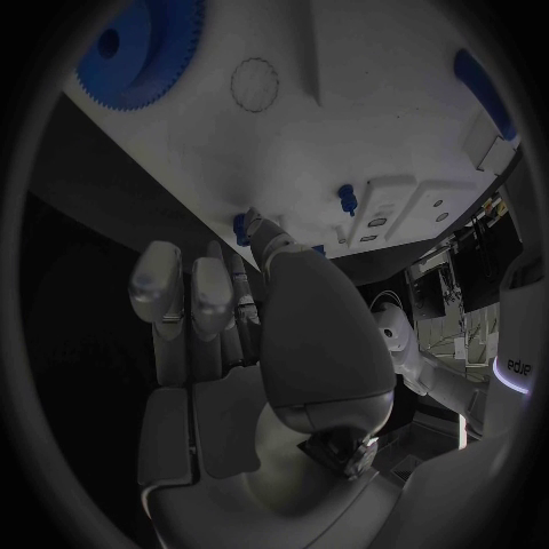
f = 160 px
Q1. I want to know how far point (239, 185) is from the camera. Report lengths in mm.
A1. 111 mm.

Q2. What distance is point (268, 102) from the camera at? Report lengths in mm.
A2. 60 mm.

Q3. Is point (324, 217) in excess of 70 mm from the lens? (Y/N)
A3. Y.

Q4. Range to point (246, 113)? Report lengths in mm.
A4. 65 mm.

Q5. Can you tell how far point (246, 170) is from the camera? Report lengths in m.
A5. 0.099 m.

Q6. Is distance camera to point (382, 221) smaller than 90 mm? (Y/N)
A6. N.

